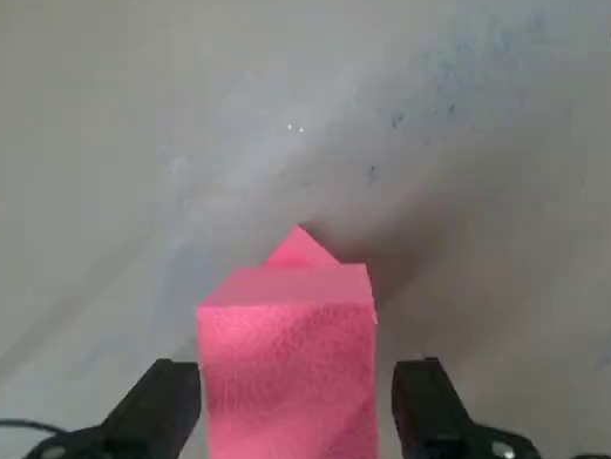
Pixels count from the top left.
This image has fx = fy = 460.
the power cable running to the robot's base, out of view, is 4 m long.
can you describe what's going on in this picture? a pink block sits between two dark gripper fingers at the bottom of the view, with another pink corner poking out behind it. the background is a plain greyish surface with some bluish marks and a soft shadow to the right.
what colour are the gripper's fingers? the gripper's fingers are black.
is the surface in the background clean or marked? marked, with bluish smudges
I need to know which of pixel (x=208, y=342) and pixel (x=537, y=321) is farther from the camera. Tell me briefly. I think pixel (x=537, y=321).
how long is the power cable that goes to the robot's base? 4 m
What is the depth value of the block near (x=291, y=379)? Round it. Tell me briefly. Looks like 15 cm.
